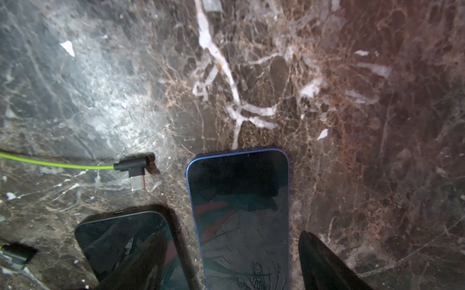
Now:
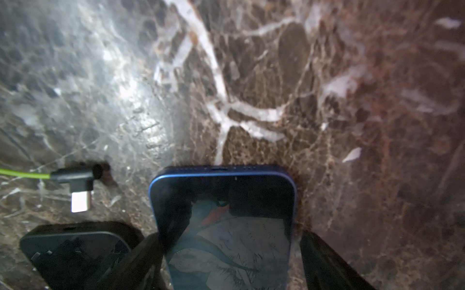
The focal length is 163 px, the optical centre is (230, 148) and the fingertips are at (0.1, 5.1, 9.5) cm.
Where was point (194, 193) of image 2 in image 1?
[219, 170]
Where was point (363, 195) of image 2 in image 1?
[334, 162]
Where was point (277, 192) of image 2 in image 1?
[276, 164]
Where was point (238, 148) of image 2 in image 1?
[248, 135]
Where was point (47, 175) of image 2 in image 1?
[111, 166]
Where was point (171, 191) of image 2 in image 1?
[203, 169]
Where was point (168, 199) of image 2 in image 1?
[200, 177]
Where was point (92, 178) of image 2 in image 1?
[145, 165]
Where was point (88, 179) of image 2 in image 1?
[142, 166]
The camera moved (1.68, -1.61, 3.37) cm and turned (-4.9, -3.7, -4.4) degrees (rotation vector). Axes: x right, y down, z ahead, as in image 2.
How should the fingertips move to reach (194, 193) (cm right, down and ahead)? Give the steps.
Same point in image 1: (219, 170)
Lens distortion: small
With the camera's turn undone = (219, 170) rotated by (4.9, 3.7, 4.4) degrees = (228, 155)
Disparity in y = 155 - 193 = -38 px
Pixels from centre = 155 - 148 = 7 px
Depth = (focal length * move down - pixels from centre * move ahead) / disparity = (163 * (-1.61) - 7 * 3.37) / (-38) = (-262.43 - 23.59) / (-38) = -286.02 / (-38) = 7.5 cm
Right of the camera: about -1.7 cm
Down from the camera: about 1.9 cm
Offset = (right, down, depth) - fingertips = (-1.7, 1.9, 7.5) - (0.1, 5.1, 9.5) = (-1.8, -3.2, -2.0) cm
Between the fingers? no
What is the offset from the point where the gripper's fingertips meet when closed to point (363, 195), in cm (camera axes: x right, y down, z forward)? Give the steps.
Same point in image 1: (334, 162)
Lens distortion: small
With the camera's turn undone = (334, 162) rotated by (4.9, 3.7, 4.4) degrees = (348, 157)
Disparity in y = 157 - 195 = -38 px
Pixels from centre = 157 - 148 = 9 px
Depth = (focal length * move down - pixels from centre * move ahead) / disparity = (163 * (-1.61) - 9 * 3.37) / (-38) = (-262.43 - 30.33) / (-38) = -292.76 / (-38) = 7.7 cm
Right of the camera = (x - centre x) * depth / focal length = (363 - 230) * 7.7 / 163 = 6.3 cm
Down from the camera = (y - centre y) * depth / focal length = (195 - 148) * 7.7 / 163 = 2.2 cm
Offset = (right, down, depth) - fingertips = (6.3, 2.2, 7.7) - (0.1, 5.1, 9.5) = (6.2, -2.9, -1.8) cm
Between the fingers? no
